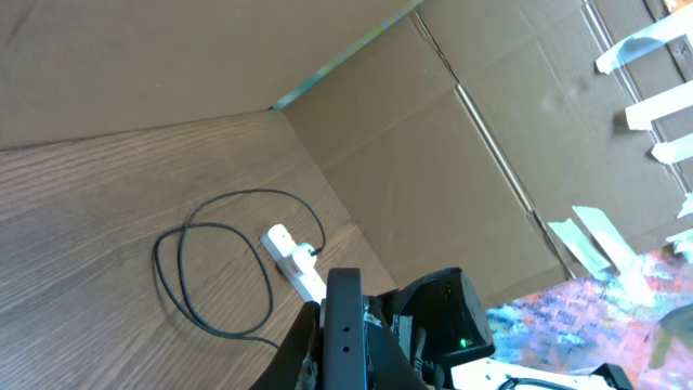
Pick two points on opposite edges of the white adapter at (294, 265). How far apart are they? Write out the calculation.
Real size ≈ 6.6 cm
Endpoints: (283, 273), (311, 254)
Size in the image = sqrt((311 - 283)^2 + (273 - 254)^2) = 34 px
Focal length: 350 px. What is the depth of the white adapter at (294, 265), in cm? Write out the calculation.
Depth = focal length * real size / size in the image = 350 * 6.6 / 34 = 67.9 cm
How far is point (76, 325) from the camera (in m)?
0.370
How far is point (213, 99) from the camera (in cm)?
64.5
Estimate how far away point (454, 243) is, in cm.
99.5
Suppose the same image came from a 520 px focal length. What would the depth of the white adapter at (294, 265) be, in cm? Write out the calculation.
Depth = focal length * real size / size in the image = 520 * 6.6 / 34 = 100.9 cm
